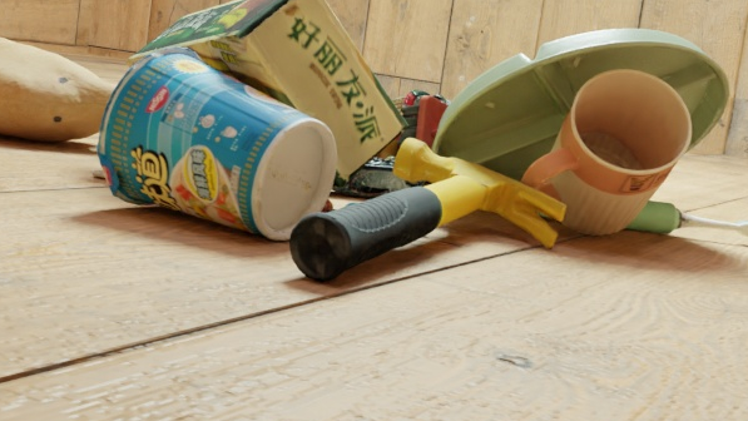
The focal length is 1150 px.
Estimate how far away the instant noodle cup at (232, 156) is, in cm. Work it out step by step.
Edge pixels: (103, 112), (335, 174)
Actual span ≈ 13.6 cm
Span in the image = √((335 − 103)² + (174 − 112)²) = 240 px
Distance from the camera = focal length × actual span / span in the image = 1150 × 13.6 / 240 = 65.2 cm
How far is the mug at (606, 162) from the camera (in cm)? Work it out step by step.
Edge pixels: (668, 83), (563, 226)
Actual span ≈ 12.6 cm
Span in the image = √((668 − 563)² + (226 − 83)²) = 177 px
Distance from the camera = focal length × actual span / span in the image = 1150 × 12.6 / 177 = 81.9 cm
